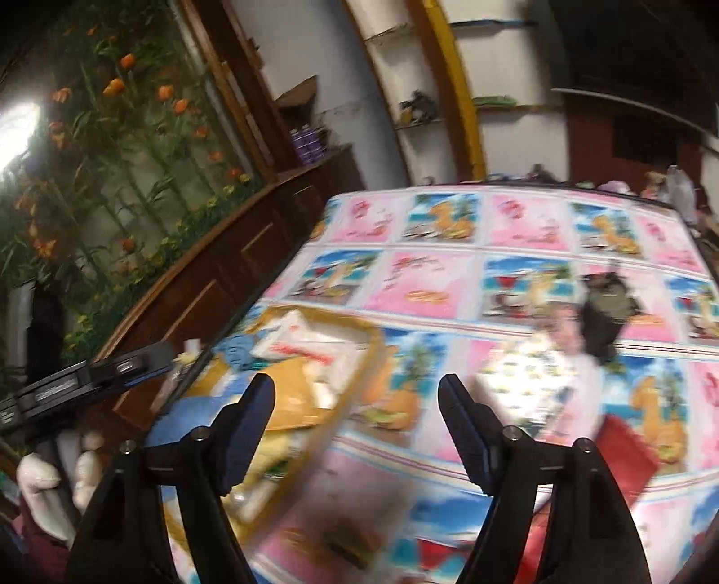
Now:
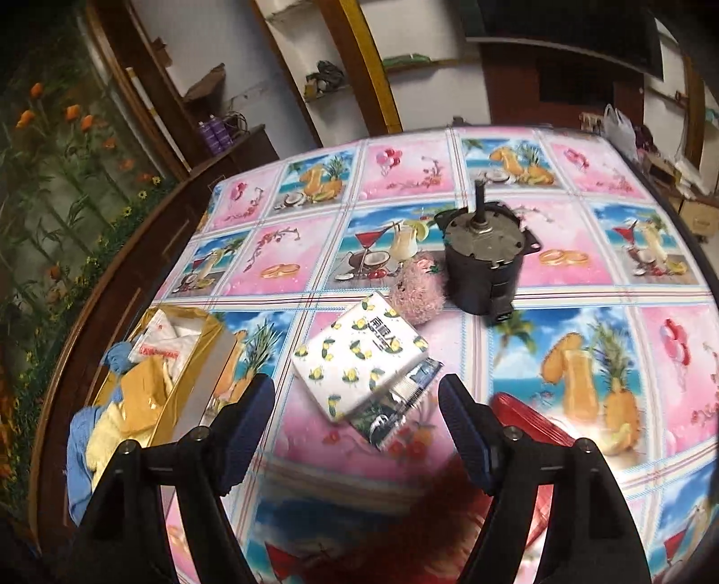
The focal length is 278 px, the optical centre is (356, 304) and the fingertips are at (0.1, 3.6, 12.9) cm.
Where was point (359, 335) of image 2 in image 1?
[533, 361]
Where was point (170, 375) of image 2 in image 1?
[320, 378]
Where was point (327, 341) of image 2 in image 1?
[508, 364]
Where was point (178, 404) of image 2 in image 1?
[345, 407]
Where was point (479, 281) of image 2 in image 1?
[600, 331]
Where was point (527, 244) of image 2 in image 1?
[634, 308]
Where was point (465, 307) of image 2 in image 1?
[586, 349]
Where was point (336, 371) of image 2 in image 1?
[516, 387]
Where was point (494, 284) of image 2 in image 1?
[609, 334]
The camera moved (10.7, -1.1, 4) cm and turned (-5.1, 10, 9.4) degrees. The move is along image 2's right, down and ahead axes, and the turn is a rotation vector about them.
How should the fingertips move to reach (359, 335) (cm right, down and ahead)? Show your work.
In image 1: (533, 361)
Lens distortion: too large to triangulate
Depth by eye ≈ 16.6 cm
Right of the camera = (x − centre x) × depth ÷ focal length = (359 − 356) × 16.6 ÷ 278 = 0.2 cm
Down from the camera = (y − centre y) × depth ÷ focal length = (335 − 304) × 16.6 ÷ 278 = 1.9 cm
Offset = (right, down, depth) − fingertips = (0.2, 1.9, 16.6) − (0.1, 3.6, 12.9) = (0.1, -1.7, 3.7) cm
Between the fingers? no
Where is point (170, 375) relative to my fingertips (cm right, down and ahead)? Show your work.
In image 1: (320, 378)
Lens distortion: too large to triangulate
Depth by eye ≈ 20.6 cm
Right of the camera ≈ -17.0 cm
Down from the camera ≈ 6.5 cm
Offset = (right, down, depth) − fingertips = (-17.0, 6.5, 20.6) − (0.1, 3.6, 12.9) = (-17.1, 2.9, 7.7) cm
Between the fingers? no
